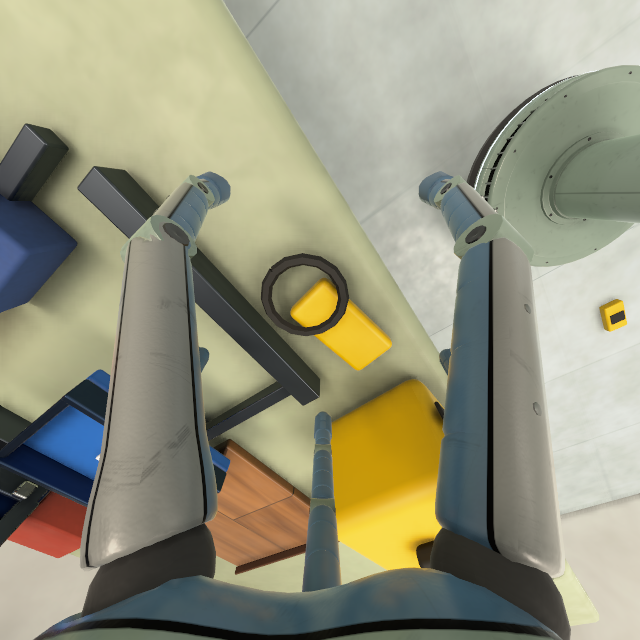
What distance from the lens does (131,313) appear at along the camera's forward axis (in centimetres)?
4.9

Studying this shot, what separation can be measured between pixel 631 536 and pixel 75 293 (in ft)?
9.733

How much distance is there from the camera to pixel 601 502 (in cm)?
171.4

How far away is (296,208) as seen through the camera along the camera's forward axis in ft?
0.658

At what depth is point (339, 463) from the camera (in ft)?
0.822

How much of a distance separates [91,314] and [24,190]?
0.113 m

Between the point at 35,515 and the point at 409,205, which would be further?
the point at 409,205

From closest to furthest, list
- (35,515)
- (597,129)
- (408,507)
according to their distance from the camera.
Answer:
1. (408,507)
2. (35,515)
3. (597,129)

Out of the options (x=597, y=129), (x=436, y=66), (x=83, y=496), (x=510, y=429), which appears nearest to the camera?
(x=510, y=429)

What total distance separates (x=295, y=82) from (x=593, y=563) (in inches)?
120.41

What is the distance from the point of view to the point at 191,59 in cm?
16.0

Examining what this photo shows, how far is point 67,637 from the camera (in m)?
0.023

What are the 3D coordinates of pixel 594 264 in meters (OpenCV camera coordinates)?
(1.082, -0.219, 0.950)

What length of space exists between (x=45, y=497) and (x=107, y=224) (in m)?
0.469

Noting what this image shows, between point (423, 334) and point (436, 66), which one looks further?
point (436, 66)

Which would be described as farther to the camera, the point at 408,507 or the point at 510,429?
the point at 408,507

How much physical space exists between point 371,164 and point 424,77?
0.834ft

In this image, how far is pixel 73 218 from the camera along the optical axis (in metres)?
0.206

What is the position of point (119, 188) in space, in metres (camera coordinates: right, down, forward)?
(-0.142, -0.093, 0.171)

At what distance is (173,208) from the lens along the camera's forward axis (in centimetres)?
7.6

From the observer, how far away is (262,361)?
0.236m

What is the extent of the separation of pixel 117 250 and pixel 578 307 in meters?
1.528

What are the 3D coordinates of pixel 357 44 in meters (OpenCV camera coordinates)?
(0.106, -0.776, 0.680)
